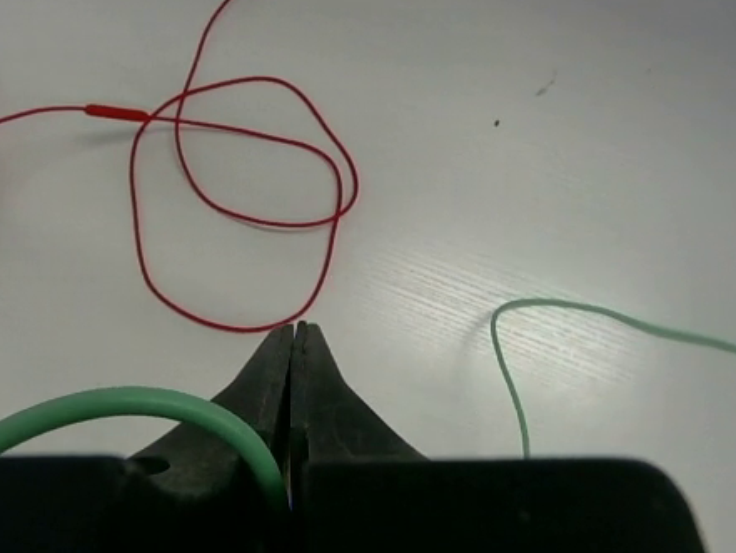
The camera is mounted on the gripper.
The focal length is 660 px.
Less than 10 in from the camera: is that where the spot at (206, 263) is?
No.
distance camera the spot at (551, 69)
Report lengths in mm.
Approximately 500 mm.
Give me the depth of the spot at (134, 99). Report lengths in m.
Approximately 0.475 m.
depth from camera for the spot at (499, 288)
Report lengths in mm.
Approximately 459 mm.
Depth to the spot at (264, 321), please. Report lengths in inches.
Approximately 17.5 in.
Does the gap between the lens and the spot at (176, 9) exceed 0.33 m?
Yes.
